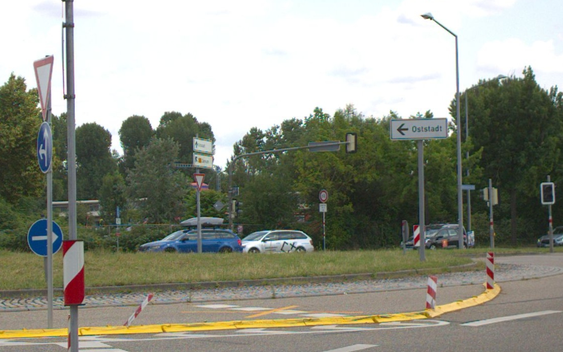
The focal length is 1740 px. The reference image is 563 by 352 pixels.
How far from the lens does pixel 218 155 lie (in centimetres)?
7008

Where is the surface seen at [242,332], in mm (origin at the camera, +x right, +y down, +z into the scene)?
(-457, 1825, 20324)

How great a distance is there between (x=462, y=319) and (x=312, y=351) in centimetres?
499

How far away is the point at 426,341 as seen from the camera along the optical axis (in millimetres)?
19271

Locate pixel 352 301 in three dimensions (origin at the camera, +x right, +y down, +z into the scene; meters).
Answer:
(1.07, 1.87, 26.18)

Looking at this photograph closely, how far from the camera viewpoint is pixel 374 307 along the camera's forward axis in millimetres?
24811

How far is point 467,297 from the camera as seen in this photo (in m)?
27.2

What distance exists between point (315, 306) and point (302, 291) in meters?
2.77

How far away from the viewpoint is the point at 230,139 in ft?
233

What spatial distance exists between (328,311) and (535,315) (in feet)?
9.13

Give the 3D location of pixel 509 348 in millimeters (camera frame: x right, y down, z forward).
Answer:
(2417, 1812, 18498)

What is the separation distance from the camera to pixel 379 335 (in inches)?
791

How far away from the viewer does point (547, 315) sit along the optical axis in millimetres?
23227

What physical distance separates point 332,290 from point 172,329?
8036 millimetres

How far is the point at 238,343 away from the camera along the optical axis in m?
18.9

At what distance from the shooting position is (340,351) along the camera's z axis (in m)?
18.0
